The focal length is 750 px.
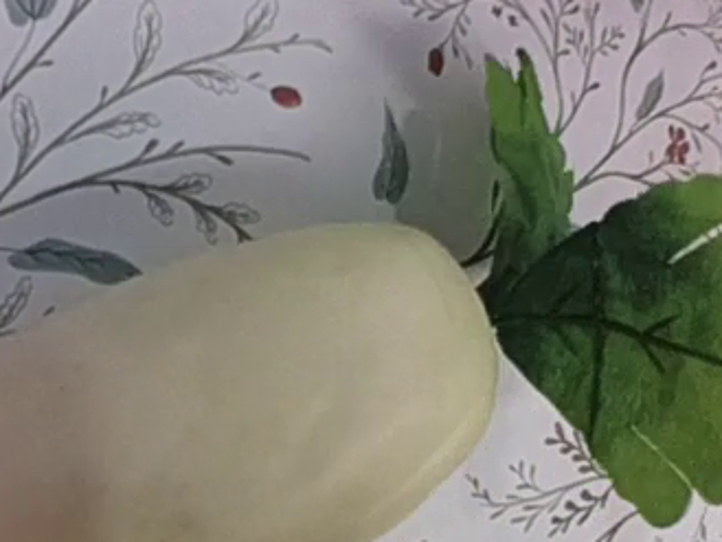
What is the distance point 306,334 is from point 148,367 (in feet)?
0.086

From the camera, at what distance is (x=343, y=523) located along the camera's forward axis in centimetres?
11.7

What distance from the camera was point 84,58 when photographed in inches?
6.16

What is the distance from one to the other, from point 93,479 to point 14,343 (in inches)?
1.03

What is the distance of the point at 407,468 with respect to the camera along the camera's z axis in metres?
0.125

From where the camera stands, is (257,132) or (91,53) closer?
(91,53)

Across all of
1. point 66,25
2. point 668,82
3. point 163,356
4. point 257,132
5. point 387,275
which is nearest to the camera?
point 163,356

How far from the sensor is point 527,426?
0.221 meters

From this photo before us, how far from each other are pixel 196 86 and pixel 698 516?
9.68 inches

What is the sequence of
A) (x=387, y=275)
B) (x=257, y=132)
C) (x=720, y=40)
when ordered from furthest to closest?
1. (x=720, y=40)
2. (x=257, y=132)
3. (x=387, y=275)

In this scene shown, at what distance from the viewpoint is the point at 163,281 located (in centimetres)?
11.9

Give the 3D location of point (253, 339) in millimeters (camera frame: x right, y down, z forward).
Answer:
(-17, 11, 115)

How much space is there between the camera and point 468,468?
20.8 centimetres

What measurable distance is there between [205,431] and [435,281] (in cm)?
5.2

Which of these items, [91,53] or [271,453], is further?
[91,53]

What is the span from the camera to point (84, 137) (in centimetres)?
15.6

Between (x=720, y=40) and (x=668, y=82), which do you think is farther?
(x=720, y=40)

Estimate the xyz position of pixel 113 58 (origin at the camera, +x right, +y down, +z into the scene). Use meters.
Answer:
(-0.055, -0.050, 0.160)

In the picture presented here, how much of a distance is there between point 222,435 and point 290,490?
0.046 feet

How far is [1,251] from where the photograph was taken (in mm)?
146

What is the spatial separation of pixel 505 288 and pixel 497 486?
2.58 inches

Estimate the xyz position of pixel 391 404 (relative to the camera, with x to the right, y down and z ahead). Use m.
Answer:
(0.005, 0.022, 0.122)

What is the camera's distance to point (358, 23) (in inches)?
7.66
